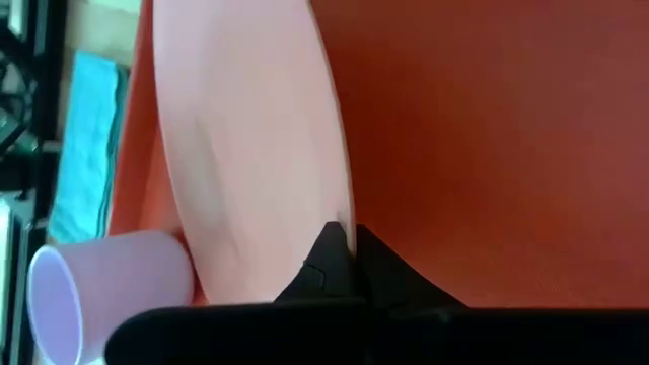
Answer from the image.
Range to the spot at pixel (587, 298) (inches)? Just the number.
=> 5.7
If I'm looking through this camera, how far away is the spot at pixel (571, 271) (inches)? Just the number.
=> 5.8
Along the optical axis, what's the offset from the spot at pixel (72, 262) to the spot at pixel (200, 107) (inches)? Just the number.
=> -2.0
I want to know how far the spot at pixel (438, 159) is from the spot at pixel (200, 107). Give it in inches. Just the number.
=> 5.1
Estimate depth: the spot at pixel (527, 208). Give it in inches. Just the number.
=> 6.1
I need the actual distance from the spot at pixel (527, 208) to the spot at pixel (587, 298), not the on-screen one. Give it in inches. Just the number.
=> 1.8
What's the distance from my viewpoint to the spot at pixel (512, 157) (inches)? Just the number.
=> 6.1
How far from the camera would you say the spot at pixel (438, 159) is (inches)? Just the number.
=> 6.8
